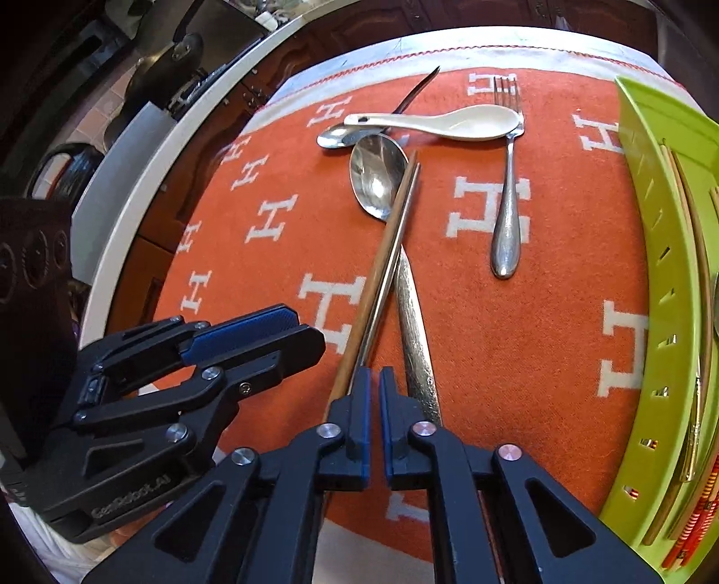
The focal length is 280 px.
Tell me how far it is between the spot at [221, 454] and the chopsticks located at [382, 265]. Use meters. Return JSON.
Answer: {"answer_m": 0.181}
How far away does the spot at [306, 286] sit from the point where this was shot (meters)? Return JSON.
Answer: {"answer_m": 0.175}
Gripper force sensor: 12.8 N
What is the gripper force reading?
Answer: 12.8 N
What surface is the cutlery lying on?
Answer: It is lying on an orange cloth with a pale letter H pattern.
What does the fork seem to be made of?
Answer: The fork seems to be made of shiny metal.
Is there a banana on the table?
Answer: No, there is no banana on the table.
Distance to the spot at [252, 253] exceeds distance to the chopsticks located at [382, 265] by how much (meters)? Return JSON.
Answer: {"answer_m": 0.072}
